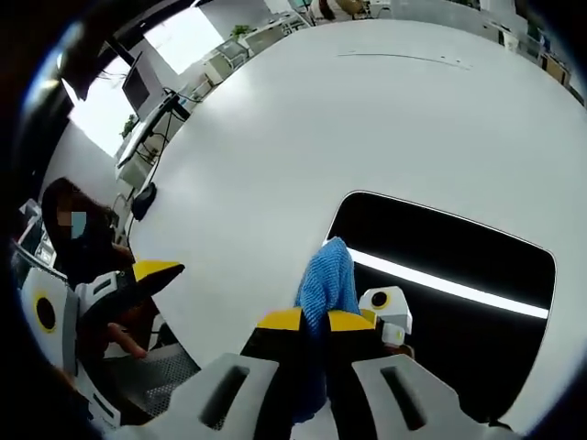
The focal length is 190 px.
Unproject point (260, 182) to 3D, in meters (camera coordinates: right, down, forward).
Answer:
(-0.048, -0.045, 0.213)

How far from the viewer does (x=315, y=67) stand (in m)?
0.314

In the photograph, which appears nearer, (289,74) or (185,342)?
(185,342)

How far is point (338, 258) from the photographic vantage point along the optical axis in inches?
4.55

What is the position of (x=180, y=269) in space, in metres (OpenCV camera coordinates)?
(-0.103, 0.040, 0.135)

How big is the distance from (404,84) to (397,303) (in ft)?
0.957

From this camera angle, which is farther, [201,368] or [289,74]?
[289,74]

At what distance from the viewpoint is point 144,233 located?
30.6 centimetres

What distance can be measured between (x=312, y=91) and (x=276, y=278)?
0.288m

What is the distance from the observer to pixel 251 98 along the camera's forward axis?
34.0 centimetres

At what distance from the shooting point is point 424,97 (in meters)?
0.182

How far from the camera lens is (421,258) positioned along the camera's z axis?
0.391 feet

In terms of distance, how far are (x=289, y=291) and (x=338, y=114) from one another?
215 millimetres

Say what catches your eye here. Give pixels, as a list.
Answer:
- mirror (459, 266)

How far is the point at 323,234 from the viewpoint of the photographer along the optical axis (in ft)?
0.525

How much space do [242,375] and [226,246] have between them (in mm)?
159

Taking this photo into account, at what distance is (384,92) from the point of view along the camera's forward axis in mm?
209

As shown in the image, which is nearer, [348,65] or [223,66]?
[348,65]
